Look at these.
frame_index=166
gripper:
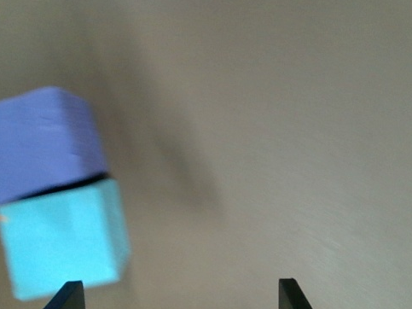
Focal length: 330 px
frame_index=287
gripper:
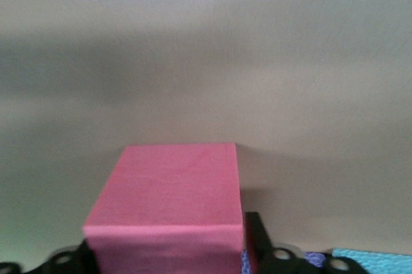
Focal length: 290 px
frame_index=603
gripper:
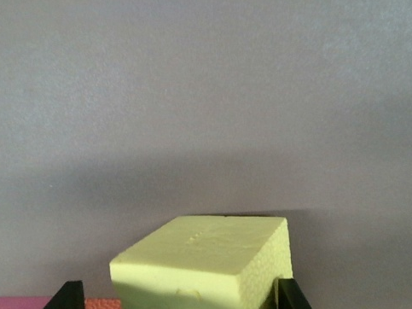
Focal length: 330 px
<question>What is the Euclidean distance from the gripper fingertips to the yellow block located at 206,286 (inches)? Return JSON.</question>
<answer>{"estimate_in": 1.8}</answer>
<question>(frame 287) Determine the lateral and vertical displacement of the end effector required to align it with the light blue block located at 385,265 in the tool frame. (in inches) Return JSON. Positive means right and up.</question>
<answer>{"right_in": 4.7, "up_in": -1.2}</answer>
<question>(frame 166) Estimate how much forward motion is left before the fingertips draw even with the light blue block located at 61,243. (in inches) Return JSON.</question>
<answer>{"estimate_in": 1.5}</answer>
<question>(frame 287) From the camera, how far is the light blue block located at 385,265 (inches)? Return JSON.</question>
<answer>{"estimate_in": 6.8}</answer>
